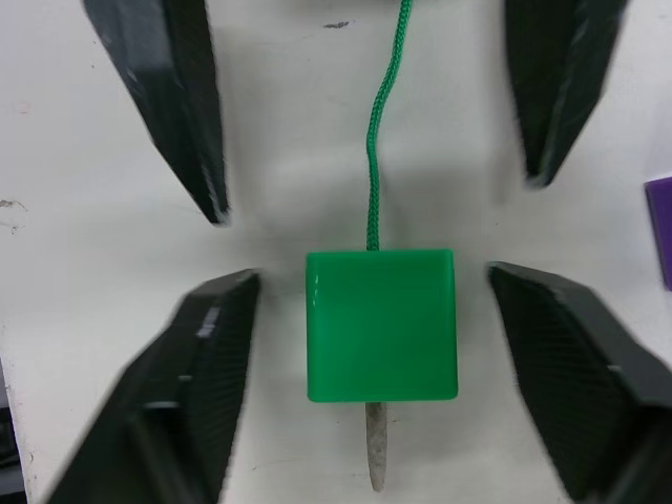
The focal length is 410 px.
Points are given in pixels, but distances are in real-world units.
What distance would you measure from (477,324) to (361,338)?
0.030 meters

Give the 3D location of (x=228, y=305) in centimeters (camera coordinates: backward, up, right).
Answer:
(-7.7, -1.1, -2.0)

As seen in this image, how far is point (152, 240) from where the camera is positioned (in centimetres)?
10.2

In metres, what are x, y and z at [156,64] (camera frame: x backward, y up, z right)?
(-0.063, 0.029, -0.028)

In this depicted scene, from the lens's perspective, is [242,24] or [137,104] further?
[242,24]

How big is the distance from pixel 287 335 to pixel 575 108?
7.6 centimetres

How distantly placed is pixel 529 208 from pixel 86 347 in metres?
0.115

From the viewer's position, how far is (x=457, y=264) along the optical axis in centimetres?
9.8

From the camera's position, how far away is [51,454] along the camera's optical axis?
10.3 centimetres

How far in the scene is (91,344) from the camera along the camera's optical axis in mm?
103

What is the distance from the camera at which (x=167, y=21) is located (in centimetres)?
6.2

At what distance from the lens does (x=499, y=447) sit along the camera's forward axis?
9.6 centimetres

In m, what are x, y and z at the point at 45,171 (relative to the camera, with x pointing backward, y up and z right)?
(-0.104, 0.020, -0.074)

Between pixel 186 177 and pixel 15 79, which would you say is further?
pixel 15 79

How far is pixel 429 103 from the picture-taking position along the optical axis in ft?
0.331

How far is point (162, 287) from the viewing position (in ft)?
0.333

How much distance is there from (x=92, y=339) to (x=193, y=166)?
0.197 ft

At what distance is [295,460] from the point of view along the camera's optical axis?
0.323 ft

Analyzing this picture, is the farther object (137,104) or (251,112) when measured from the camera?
(251,112)

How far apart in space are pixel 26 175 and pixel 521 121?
0.388 feet

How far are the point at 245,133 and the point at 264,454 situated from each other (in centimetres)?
7.8
